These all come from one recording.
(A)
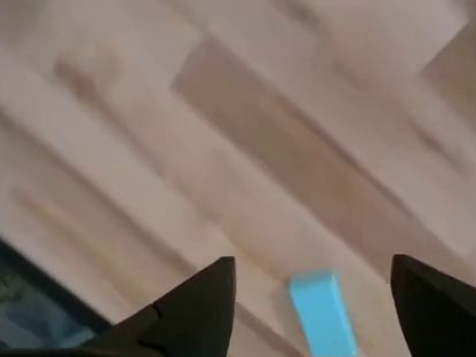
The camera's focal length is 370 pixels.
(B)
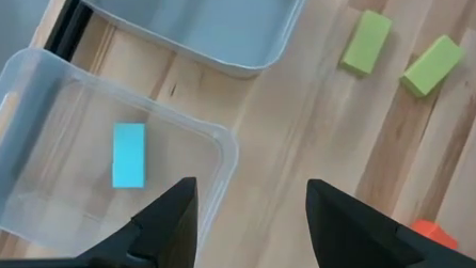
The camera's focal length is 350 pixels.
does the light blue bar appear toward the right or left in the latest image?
Left
